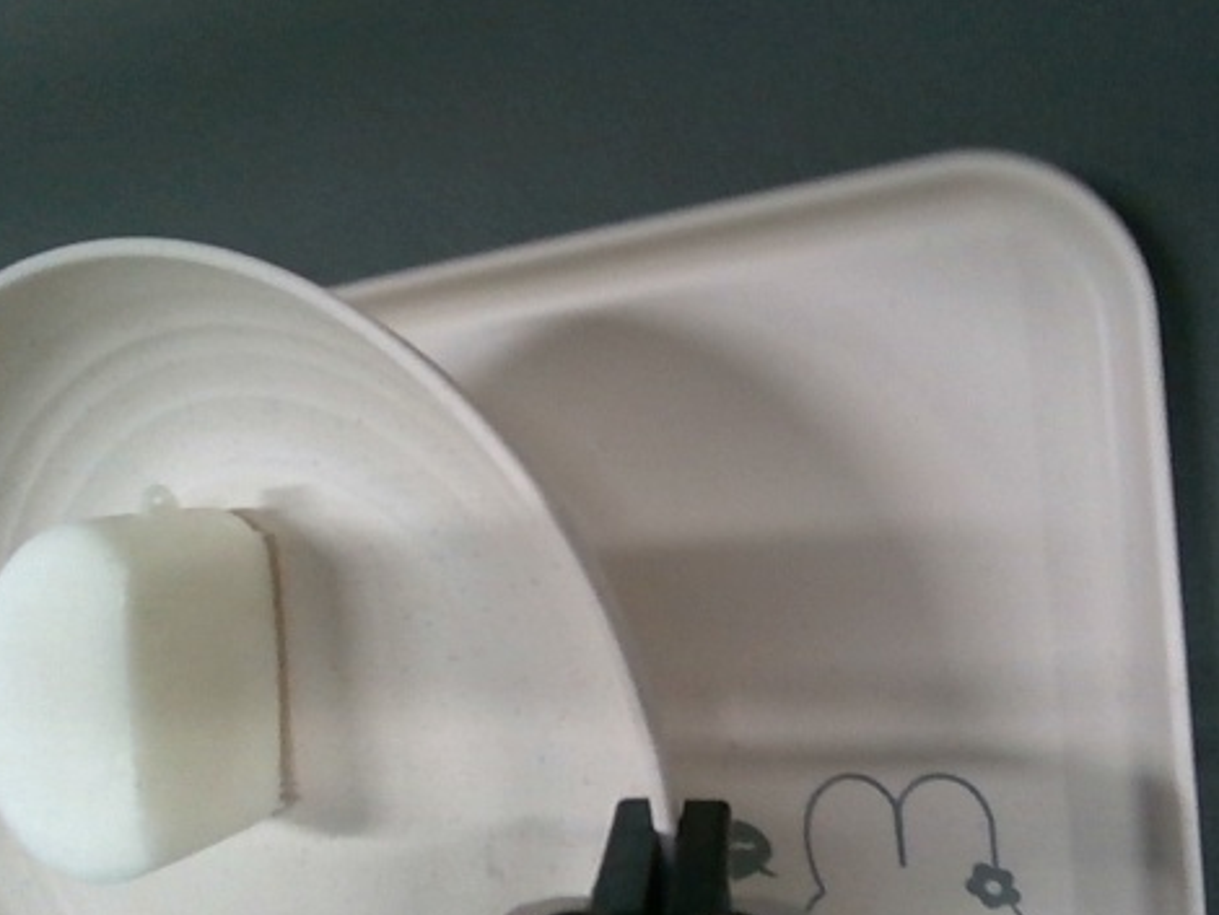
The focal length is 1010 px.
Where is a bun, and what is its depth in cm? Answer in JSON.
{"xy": [128, 685], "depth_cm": 16.1}
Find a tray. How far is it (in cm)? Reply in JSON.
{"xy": [971, 491], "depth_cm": 20.1}
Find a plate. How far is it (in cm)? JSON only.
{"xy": [400, 672], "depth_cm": 18.7}
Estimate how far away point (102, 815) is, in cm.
16.0
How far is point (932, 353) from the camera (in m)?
0.201
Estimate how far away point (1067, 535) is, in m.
0.194
